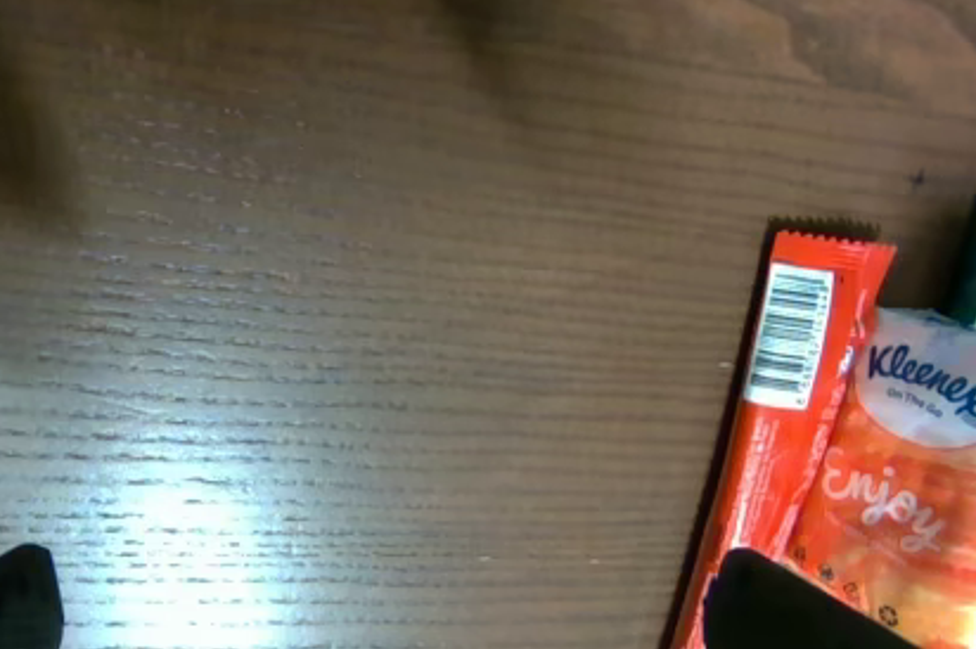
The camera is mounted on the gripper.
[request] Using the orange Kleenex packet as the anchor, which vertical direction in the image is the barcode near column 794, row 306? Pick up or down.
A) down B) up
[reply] B
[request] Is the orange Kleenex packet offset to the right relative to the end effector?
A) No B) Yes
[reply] B
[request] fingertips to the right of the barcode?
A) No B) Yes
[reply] A
